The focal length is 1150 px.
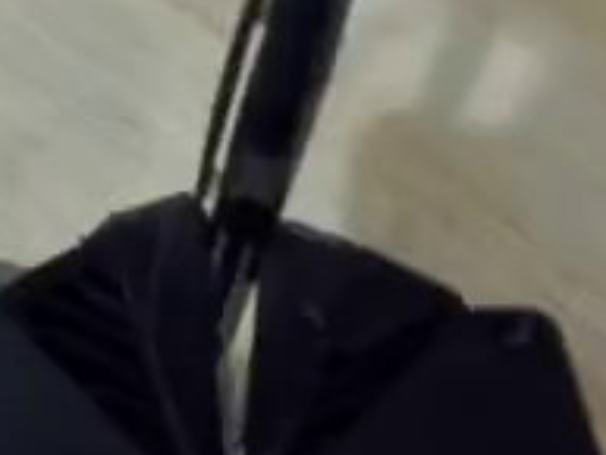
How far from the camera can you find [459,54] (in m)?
0.423

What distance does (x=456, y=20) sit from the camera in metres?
0.421

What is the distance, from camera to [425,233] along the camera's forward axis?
0.434m

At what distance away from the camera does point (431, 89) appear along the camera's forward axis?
1.396 feet

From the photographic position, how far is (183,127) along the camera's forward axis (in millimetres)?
436

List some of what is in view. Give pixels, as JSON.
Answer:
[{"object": "black pen", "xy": [287, 86]}]

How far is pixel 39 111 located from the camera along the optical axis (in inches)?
17.36
